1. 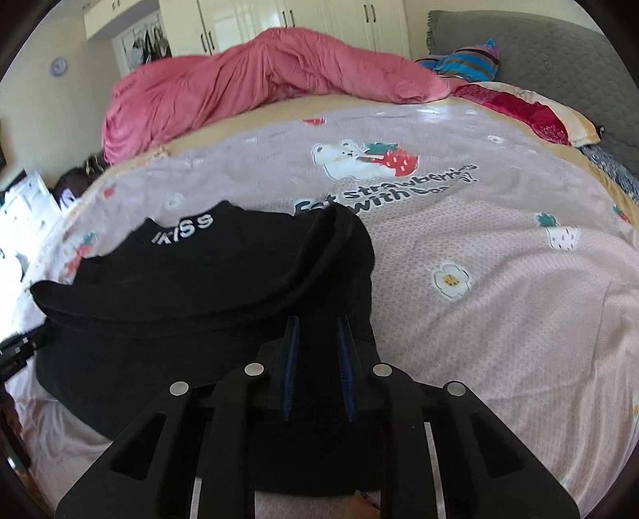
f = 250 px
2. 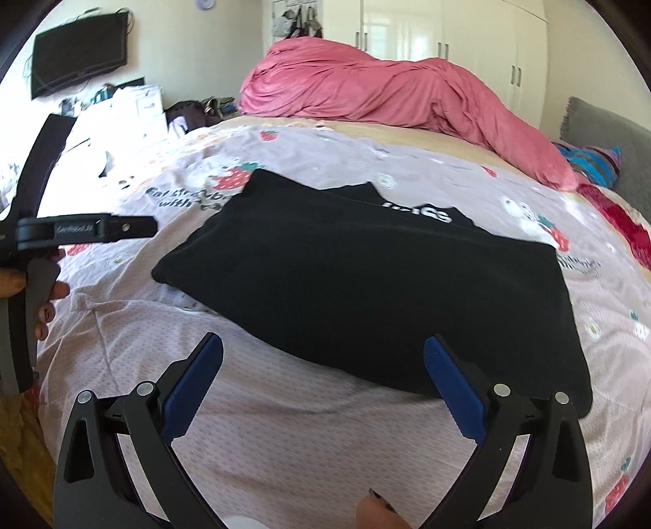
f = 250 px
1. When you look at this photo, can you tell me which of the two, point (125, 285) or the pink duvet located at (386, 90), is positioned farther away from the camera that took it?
The pink duvet located at (386, 90) is farther.
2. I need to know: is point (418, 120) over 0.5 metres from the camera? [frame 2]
yes
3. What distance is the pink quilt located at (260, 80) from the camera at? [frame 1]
0.817 metres, roughly.
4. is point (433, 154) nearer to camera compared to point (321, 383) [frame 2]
no
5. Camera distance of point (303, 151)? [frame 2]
It's 0.492 metres away.
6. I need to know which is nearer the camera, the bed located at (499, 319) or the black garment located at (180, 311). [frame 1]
Should be the bed.
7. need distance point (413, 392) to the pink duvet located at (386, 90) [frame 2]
That's roughly 1.123 metres.
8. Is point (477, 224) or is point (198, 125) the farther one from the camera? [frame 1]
Point (198, 125) is deeper.
